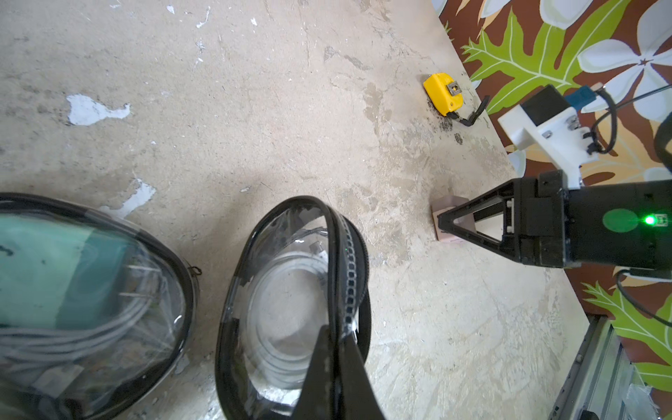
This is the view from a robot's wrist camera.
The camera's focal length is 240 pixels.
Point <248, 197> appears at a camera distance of 18.0 centimetres.
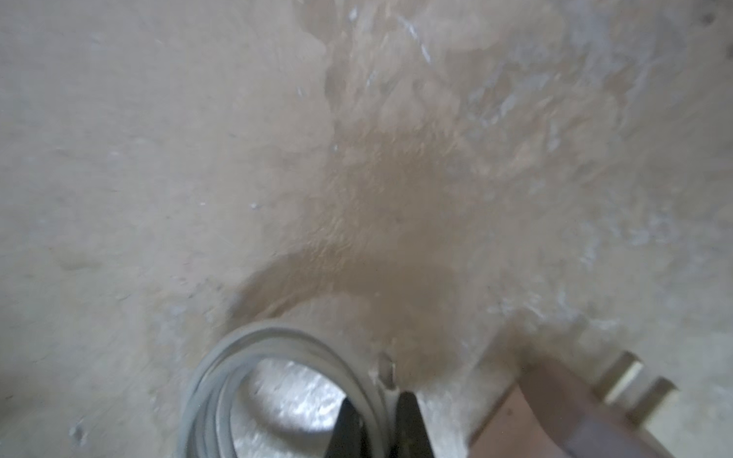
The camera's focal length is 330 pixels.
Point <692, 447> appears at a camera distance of 11.0 centimetres.
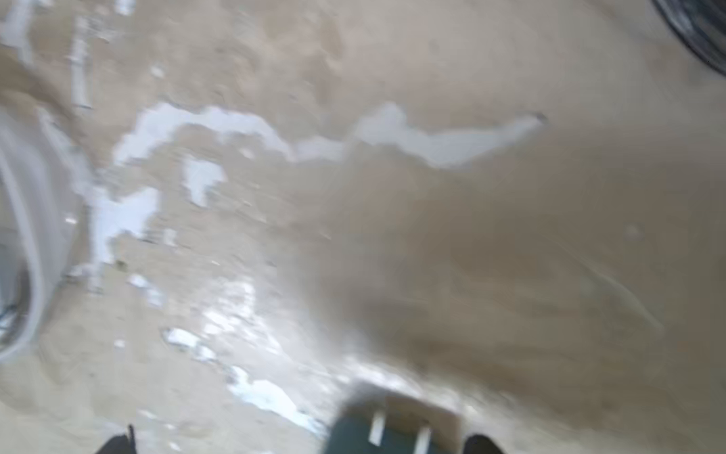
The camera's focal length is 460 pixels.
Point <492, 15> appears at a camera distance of 13.5 centimetres.
